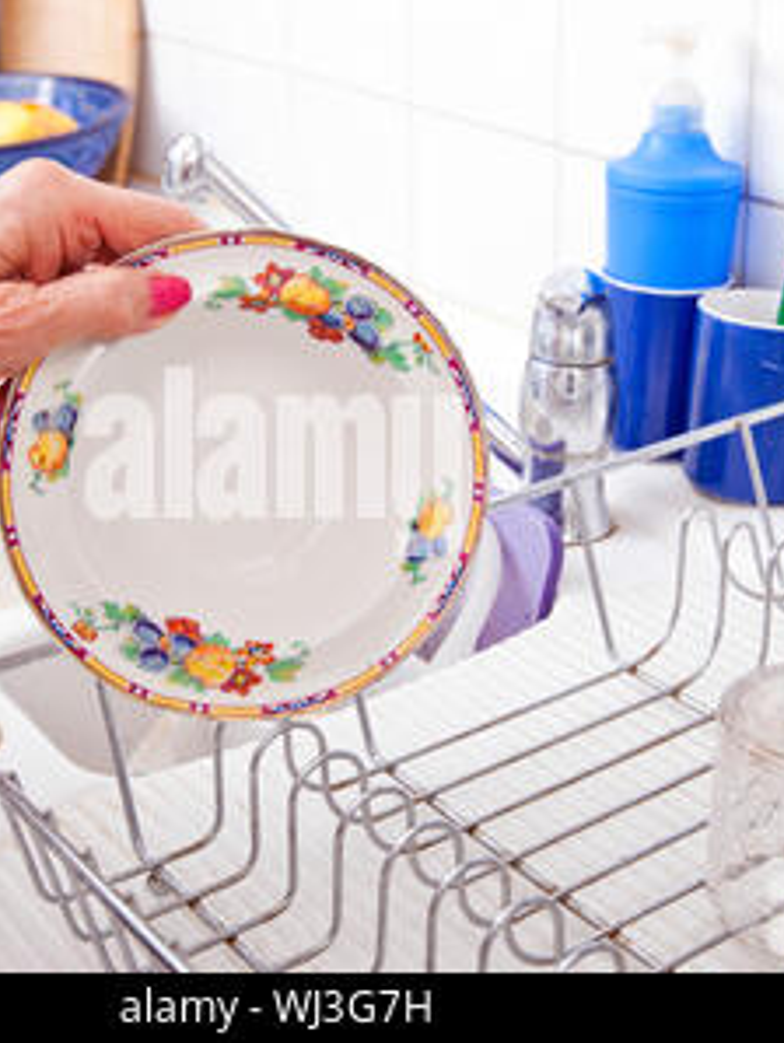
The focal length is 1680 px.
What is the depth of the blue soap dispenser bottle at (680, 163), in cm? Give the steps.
Endpoints: (680, 31), (670, 293)
Physical size ≈ 14.0 cm
Apparent size = √((680 - 670)² + (293 - 31)²) = 262 px
Depth = focal length · physical size / apparent size = 1680 · 14.0 / 262 = 89.8 cm
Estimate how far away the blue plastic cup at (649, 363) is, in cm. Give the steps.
Endpoints: (646, 289), (628, 451)
Physical size ≈ 9.1 cm
Apparent size = √((646 - 628)² + (451 - 289)²) = 163 px
Depth = focal length · physical size / apparent size = 1680 · 9.1 / 163 = 93.8 cm
